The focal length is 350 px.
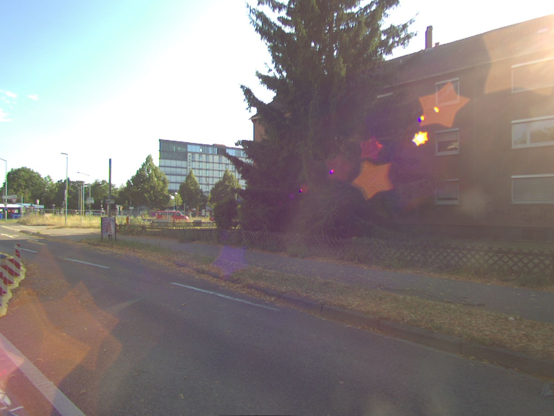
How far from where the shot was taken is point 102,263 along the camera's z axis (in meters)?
10.4

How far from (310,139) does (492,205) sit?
11173 mm

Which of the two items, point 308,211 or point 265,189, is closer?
point 308,211

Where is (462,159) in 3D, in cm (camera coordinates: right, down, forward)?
(1019, -258, 1944)

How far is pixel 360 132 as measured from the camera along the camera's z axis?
1889 cm

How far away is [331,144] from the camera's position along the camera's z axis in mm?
15356

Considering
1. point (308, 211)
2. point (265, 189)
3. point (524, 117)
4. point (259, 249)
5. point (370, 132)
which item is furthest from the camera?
point (524, 117)

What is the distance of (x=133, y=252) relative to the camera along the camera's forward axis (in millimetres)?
13100

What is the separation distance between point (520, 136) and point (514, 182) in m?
5.29

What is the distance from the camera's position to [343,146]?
1708 cm

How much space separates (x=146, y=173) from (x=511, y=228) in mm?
73734

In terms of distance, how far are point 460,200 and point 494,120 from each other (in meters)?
4.35

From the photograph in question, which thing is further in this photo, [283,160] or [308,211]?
[283,160]

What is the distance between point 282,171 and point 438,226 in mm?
10090

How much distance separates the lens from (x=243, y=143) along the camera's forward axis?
55.8 feet

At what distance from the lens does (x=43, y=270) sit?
8996mm

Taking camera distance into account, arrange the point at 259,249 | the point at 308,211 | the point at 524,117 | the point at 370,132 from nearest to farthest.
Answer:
the point at 259,249
the point at 308,211
the point at 370,132
the point at 524,117

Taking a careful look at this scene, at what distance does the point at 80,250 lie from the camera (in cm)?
1473

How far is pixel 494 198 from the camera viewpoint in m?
18.4

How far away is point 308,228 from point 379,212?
181 inches

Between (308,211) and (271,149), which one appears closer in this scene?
(308,211)

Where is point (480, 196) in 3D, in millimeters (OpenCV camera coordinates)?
(10804, -574, 18855)

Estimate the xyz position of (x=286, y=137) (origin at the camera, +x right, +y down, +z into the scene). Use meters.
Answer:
(0.41, -2.89, 14.55)
